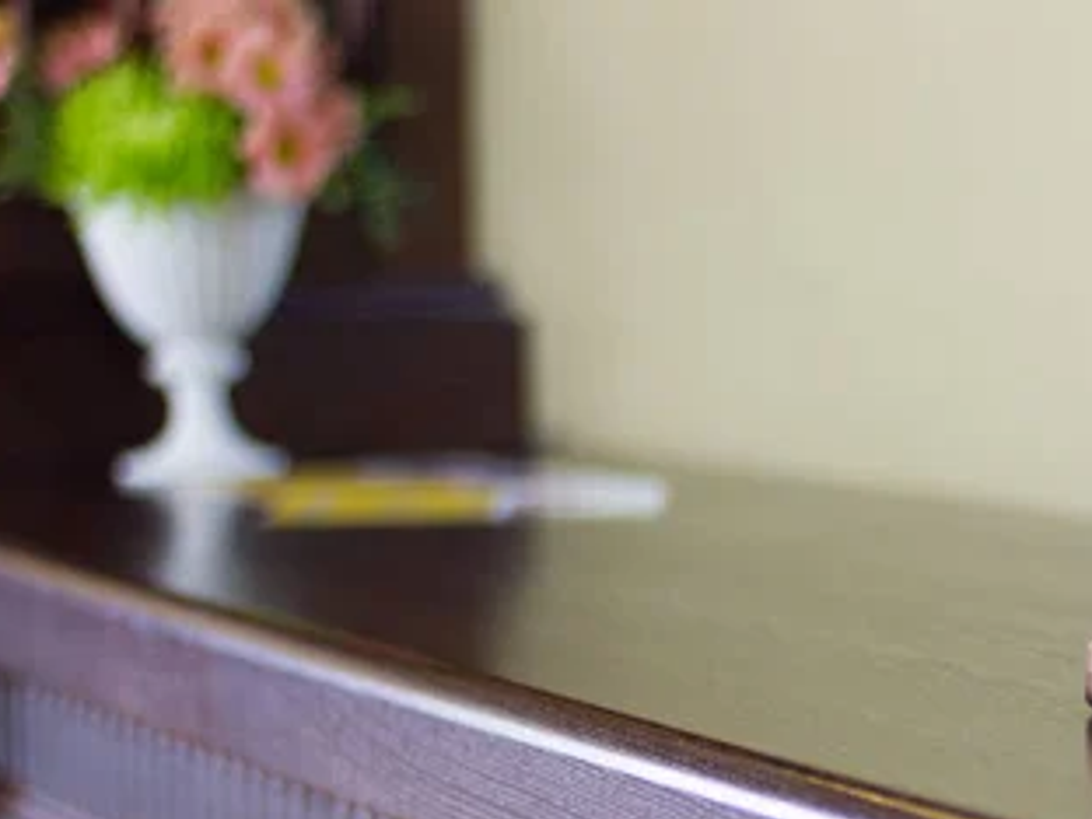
Q1. Would you say the green flower seen at (141, 141) is wider than 0.043 meters? (Y/N)
A1. Y

Q2. Calculate the distance from the yellow card seen at (376, 502) to the green flower seen at (141, 141).
A2. 0.27 meters

Q3. I'd like the real length of the white vase, please.
A3. 0.14 meters

Q4. Camera distance of the white vase?
A4. 2.27 meters

